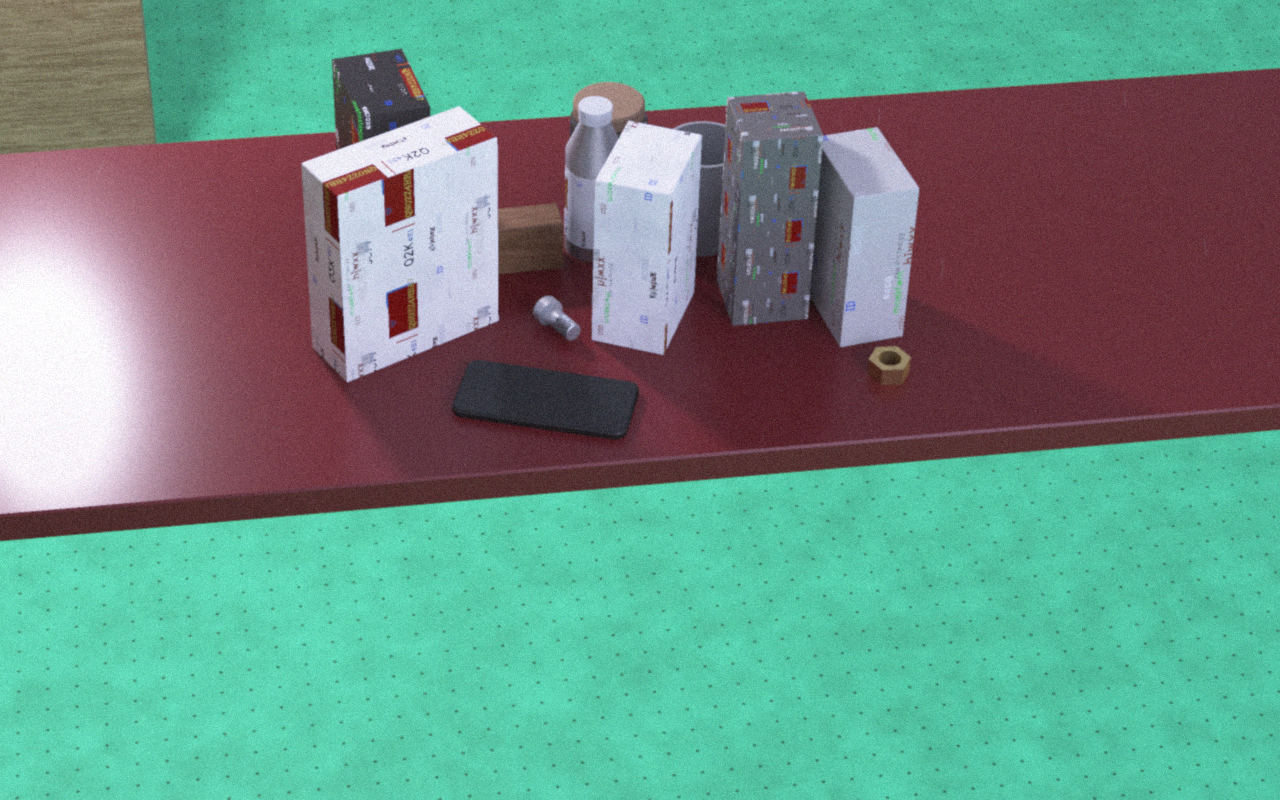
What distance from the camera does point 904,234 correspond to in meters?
2.36

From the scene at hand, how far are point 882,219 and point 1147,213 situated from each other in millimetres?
370

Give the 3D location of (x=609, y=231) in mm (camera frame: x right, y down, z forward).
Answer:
(-26, -144, 2340)

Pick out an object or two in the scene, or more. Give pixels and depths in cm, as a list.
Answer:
- box (768,207): 236.5 cm
- bottle (584,171): 244.8 cm

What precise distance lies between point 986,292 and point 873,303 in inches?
5.61

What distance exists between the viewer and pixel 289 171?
260.8cm

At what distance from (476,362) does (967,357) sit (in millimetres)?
431

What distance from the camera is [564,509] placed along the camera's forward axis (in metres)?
3.51

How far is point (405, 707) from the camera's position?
323.2 cm

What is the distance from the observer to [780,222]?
7.802 ft

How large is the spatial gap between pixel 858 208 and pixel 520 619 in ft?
3.80

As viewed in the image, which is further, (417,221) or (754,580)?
(754,580)

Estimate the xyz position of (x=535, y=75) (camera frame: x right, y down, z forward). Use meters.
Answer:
(-0.163, -0.507, 4.295)

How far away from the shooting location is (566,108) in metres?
4.22

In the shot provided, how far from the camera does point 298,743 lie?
3.18 m

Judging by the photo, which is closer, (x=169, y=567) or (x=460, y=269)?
(x=460, y=269)

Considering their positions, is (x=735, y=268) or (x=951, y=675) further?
(x=951, y=675)

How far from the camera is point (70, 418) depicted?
7.605 feet
